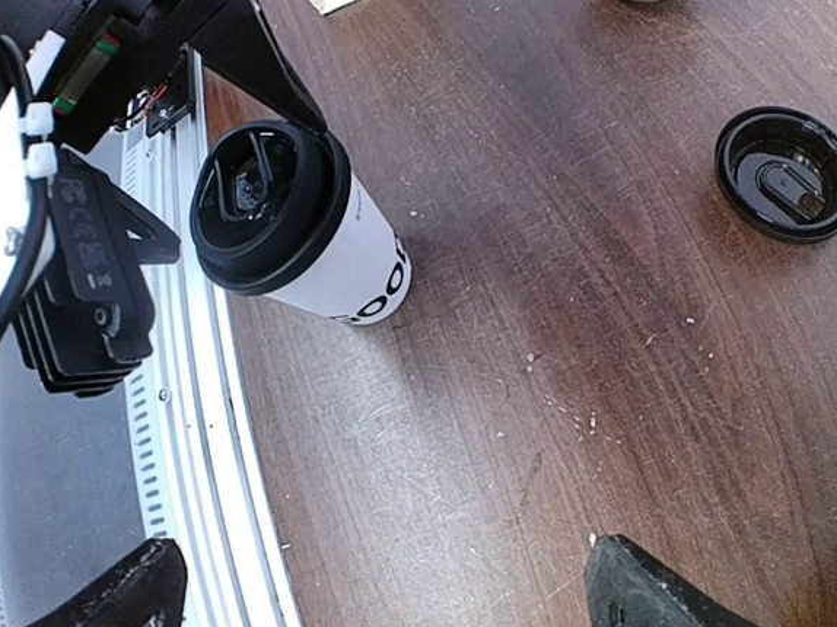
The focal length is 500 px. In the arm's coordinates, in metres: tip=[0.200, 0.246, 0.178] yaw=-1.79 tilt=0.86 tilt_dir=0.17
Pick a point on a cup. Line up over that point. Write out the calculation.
Cup: pixel (290, 231)
Where the gripper would land: (516, 519)
Error right in the picture ~ -0.059 m
Error up in the picture ~ 0.119 m
Picture right, in the arm's axes = (cos(yaw), sin(yaw)) = (cos(-1.79), sin(-1.79)) = (-0.217, -0.976)
Picture up, in the arm's axes = (-sin(yaw), cos(yaw)) = (0.976, -0.217)
Move = error right * picture right + error up * picture up = -0.059 * (-0.217, -0.976) + 0.119 * (0.976, -0.217) = (0.129, 0.032) m
Goal = tip + move = (0.200, 0.246) + (0.129, 0.032) = (0.329, 0.278) m
Length of the move = sqrt(0.129**2 + 0.032**2) = 0.133 m
Lined up already (within 0.02 m)? 0.133 >= 0.02, so no
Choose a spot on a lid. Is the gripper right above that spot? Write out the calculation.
Lid: pixel (776, 153)
Where the gripper would land: (516, 519)
Error right in the picture ~ 0.189 m
Error up in the picture ~ 0.178 m
Picture right, in the arm's axes = (cos(yaw), sin(yaw)) = (cos(-1.79), sin(-1.79)) = (-0.217, -0.976)
Picture up, in the arm's axes = (-sin(yaw), cos(yaw)) = (0.976, -0.217)
Move = error right * picture right + error up * picture up = 0.189 * (-0.217, -0.976) + 0.178 * (0.976, -0.217) = (0.133, -0.223) m
Goal = tip + move = (0.200, 0.246) + (0.133, -0.223) = (0.333, 0.023) m
Length of the move = sqrt(0.133**2 + (-0.223)**2) = 0.260 m
Lined up (within 0.02 m)? 0.260 >= 0.02, so no
